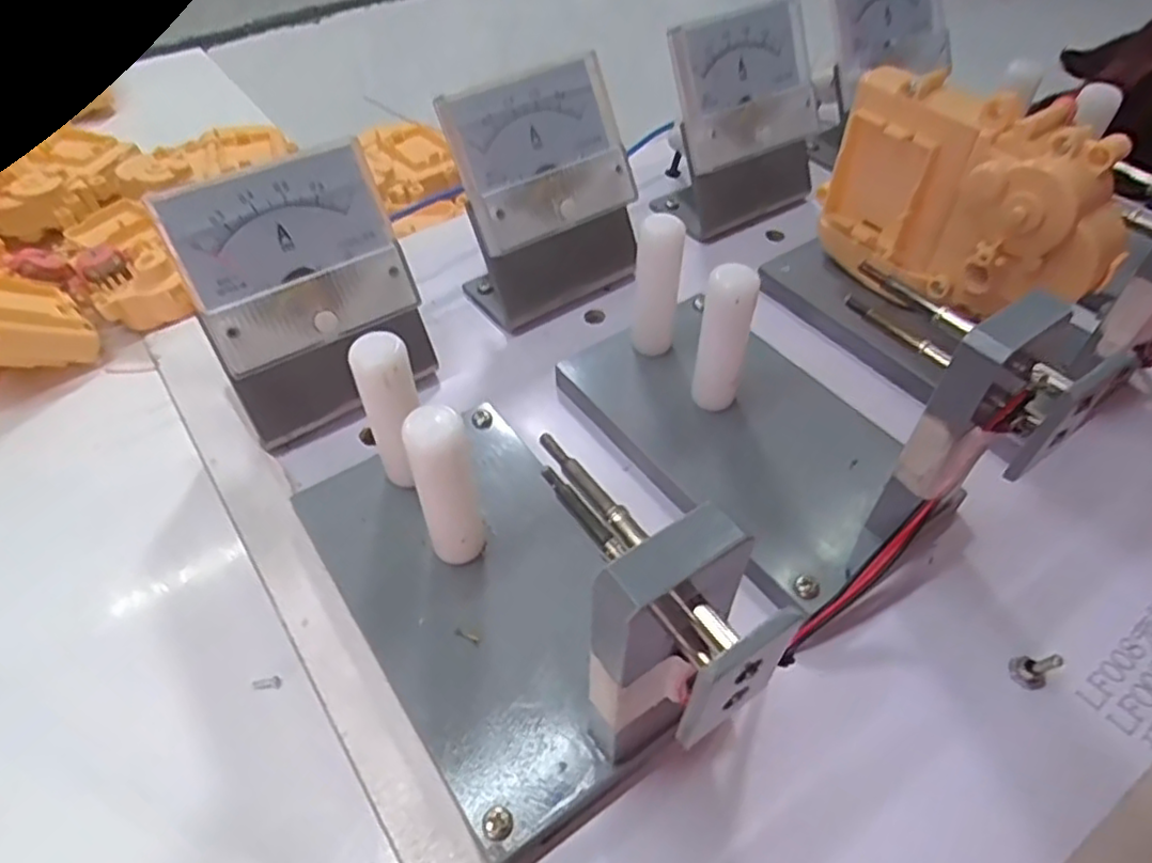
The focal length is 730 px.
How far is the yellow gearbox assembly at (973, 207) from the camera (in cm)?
24.8
